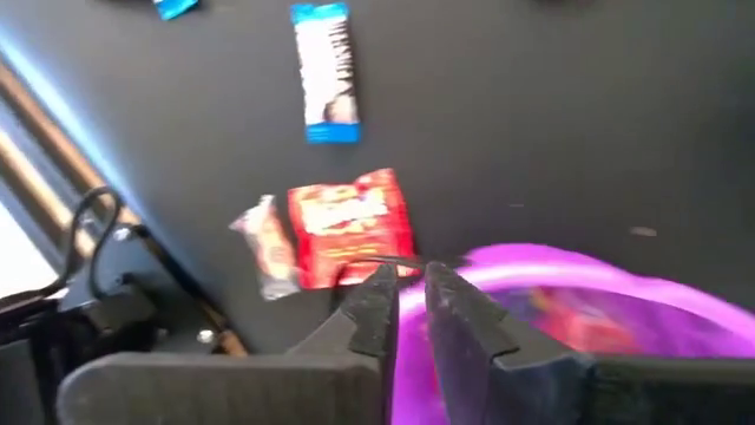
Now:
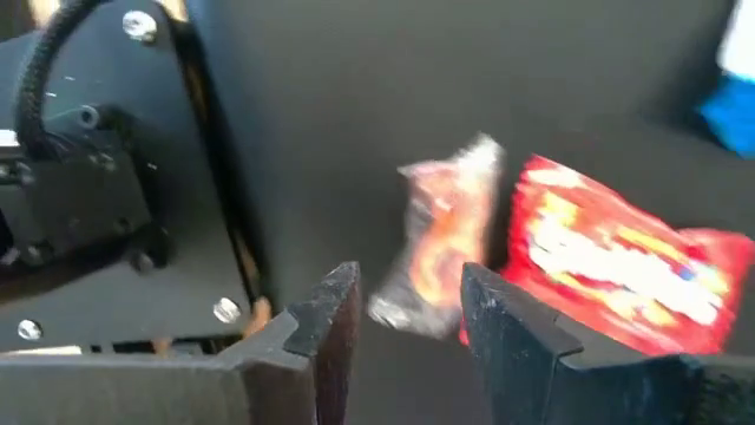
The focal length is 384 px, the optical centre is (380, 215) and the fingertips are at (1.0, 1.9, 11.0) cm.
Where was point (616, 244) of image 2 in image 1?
[334, 204]
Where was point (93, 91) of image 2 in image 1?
[116, 270]
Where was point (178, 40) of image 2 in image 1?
[139, 232]
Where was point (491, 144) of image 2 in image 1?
[268, 197]
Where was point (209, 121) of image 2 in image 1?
[164, 257]
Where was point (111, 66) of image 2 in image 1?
[118, 256]
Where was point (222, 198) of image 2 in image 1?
[185, 289]
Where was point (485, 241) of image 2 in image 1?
[288, 237]
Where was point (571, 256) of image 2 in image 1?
[322, 220]
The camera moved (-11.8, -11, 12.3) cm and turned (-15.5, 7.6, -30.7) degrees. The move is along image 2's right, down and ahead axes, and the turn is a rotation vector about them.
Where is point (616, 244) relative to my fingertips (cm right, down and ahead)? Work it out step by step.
In image 1: (334, 204)
Lens distortion: small
With the camera's turn undone = (334, 204) rotated by (15.5, -7.6, 30.7) degrees = (321, 62)
Shift in x = 321 - 616 = -295 px
Pixels from centre = 321 - 380 = -59 px
Depth = (focal length * move right - pixels from centre * move ahead) / shift = (384 * (-11.8) - (-59) * 12.3) / (-295) = (-4531.2 - (-725.7)) / (-295) = -3805.5 / (-295) = 12.9 cm
Right of the camera = (x - centre x) * depth / focal length = (616 - 380) * 12.9 / 384 = 7.9 cm
Down from the camera = (y - centre y) * depth / focal length = (244 - 215) * 12.9 / 384 = 1.0 cm
From the fingertips = (right, down, depth) - fingertips = (7.9, 1.0, 12.9) - (1.0, 1.9, 11.0) = (6.9, -0.9, 1.9) cm
Would closing now pinch that exact spot? no
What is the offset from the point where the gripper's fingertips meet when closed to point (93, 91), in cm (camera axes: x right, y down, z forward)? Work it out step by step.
In image 1: (116, 270)
Lens distortion: small
With the camera's turn undone = (116, 270) rotated by (15.5, -7.6, 30.7) degrees = (58, -12)
Shift in y = -12 - 91 = -103 px
Pixels from centre = -12 - 215 = -227 px
Depth = (focal length * move down - pixels from centre * move ahead) / shift = (384 * (-11) - (-227) * 12.3) / (-103) = (-4224 - (-2792.1)) / (-103) = -1431.9 / (-103) = 13.9 cm
Right of the camera: about -10.5 cm
Down from the camera: about -4.6 cm
From the fingertips = (right, down, depth) - fingertips = (-10.5, -4.6, 13.9) - (1.0, 1.9, 11.0) = (-11.5, -6.5, 2.9) cm
Would closing now pinch that exact spot? no
